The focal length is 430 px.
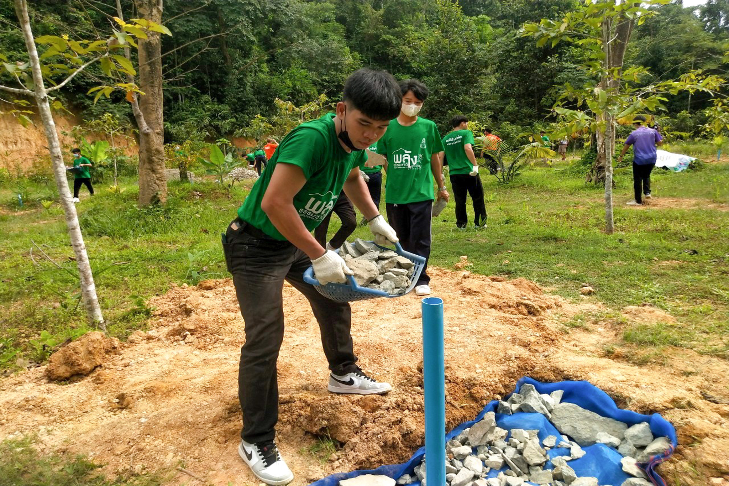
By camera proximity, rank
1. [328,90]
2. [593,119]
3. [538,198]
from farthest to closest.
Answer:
1. [328,90]
2. [538,198]
3. [593,119]

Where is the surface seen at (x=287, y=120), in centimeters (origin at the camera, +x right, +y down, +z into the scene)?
(-238, -380, 1335)

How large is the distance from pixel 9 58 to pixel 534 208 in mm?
16528

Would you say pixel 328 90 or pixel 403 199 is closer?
pixel 403 199

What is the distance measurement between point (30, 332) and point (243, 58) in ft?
79.9

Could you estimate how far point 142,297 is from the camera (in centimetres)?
411

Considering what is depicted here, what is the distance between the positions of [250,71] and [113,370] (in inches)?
971

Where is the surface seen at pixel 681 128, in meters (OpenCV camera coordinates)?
(16.16, -5.82, 22.00)

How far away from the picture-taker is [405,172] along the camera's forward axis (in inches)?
150

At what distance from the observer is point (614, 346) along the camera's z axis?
2779 millimetres

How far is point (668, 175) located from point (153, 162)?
12011 millimetres

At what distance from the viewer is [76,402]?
2520 millimetres

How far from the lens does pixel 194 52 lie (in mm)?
23375

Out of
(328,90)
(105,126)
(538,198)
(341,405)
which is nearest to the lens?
(341,405)

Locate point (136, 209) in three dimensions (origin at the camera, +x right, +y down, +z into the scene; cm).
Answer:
(-389, -58, 737)

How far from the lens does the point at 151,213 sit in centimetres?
730

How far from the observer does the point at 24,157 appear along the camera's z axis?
1523cm

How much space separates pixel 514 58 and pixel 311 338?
73.9 feet

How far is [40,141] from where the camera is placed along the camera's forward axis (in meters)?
16.0

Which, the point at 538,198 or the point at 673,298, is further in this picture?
the point at 538,198

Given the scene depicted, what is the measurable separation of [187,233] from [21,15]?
413 centimetres

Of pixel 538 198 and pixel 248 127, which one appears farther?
pixel 248 127

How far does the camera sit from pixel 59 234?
686 centimetres
